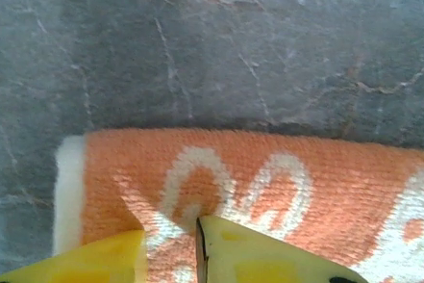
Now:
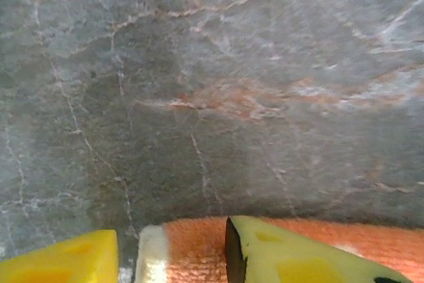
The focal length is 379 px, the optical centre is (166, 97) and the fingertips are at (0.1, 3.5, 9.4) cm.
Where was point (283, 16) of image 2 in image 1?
out of view
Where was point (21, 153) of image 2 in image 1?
out of view
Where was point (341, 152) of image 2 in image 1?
[319, 46]
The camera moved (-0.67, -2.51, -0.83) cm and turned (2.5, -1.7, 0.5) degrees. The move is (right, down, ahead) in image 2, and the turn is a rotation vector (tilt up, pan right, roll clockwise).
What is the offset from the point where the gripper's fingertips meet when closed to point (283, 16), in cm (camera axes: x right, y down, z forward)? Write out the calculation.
Match in image 1: out of view, so can't triangulate
Estimated depth ≈ 9.8 cm
Right of the camera = (x − centre x) × depth / focal length = (283 − 166) × 9.8 / 379 = 3.0 cm
Down from the camera = (y − centre y) × depth / focal length = (16 − 97) × 9.8 / 379 = -2.1 cm
From the fingertips = (right, down, depth) − fingertips = (3.0, -2.1, 9.8) − (0.1, 3.5, 9.4) = (2.9, -5.6, 0.4) cm
Between the fingers? no
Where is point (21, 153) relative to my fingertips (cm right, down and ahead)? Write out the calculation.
Match in image 1: out of view, so can't triangulate
Estimated depth ≈ 9.8 cm
Right of the camera = (x − centre x) × depth / focal length = (21 − 166) × 9.8 / 379 = -3.7 cm
Down from the camera = (y − centre y) × depth / focal length = (153 − 97) × 9.8 / 379 = 1.4 cm
From the fingertips = (right, down, depth) − fingertips = (-3.7, 1.4, 9.8) − (0.1, 3.5, 9.4) = (-3.8, -2.1, 0.4) cm
Between the fingers? maybe
